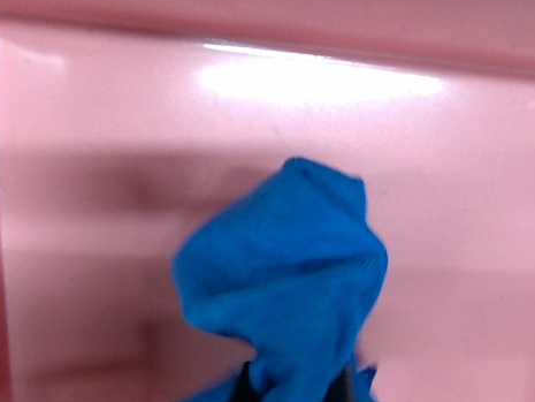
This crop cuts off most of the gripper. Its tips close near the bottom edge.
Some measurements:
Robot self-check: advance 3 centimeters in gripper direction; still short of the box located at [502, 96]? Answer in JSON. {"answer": true}
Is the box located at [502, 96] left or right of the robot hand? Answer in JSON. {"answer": "right"}
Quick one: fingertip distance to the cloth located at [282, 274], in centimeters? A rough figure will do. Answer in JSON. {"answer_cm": 4}
